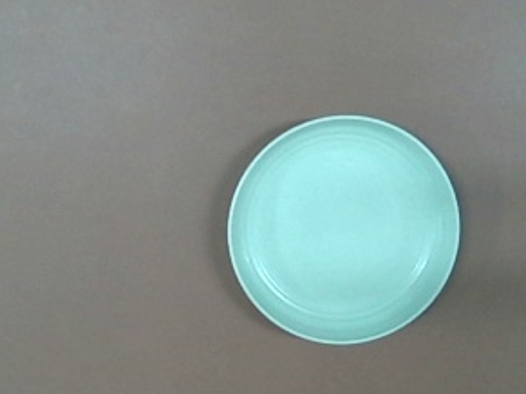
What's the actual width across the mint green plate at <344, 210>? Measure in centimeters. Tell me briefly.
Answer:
Just about 19.8 centimeters.
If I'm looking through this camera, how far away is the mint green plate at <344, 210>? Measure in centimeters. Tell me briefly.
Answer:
That's 61.8 centimeters.
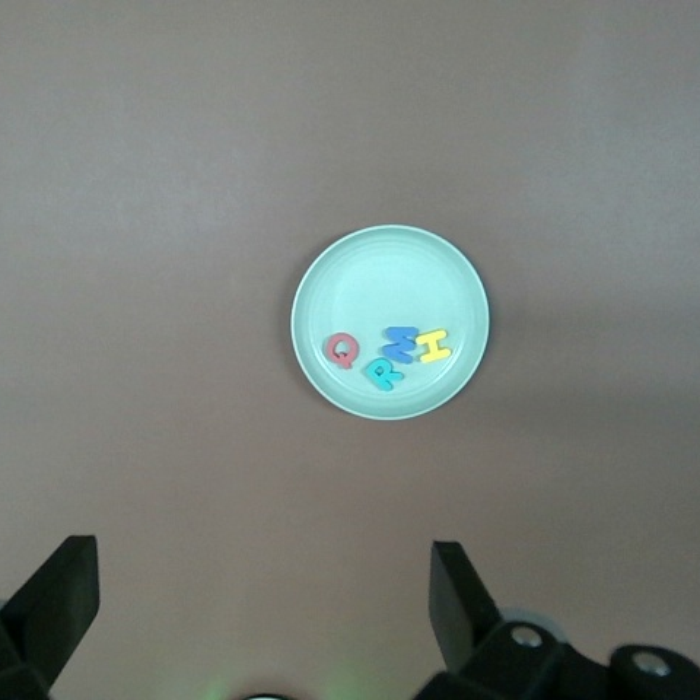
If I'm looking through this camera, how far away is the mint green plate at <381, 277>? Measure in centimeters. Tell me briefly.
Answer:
That's 58.5 centimeters.
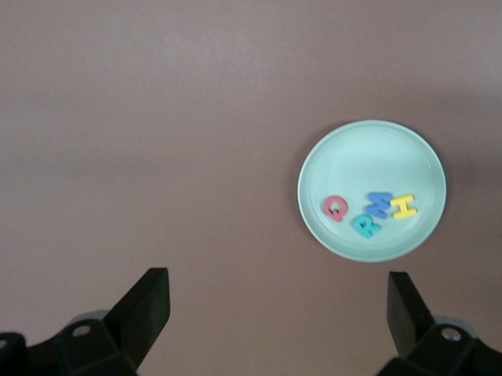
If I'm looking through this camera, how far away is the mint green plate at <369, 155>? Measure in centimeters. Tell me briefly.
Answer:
That's 51.5 centimeters.
